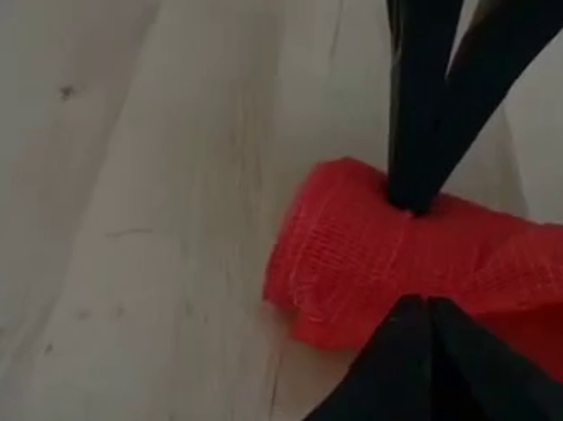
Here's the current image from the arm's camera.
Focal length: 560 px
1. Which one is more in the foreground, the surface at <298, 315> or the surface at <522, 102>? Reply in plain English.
It's the surface at <298, 315>.
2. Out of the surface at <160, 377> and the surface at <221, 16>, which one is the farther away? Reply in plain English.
It would be the surface at <221, 16>.
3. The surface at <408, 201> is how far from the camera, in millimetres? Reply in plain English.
138 mm, roughly.
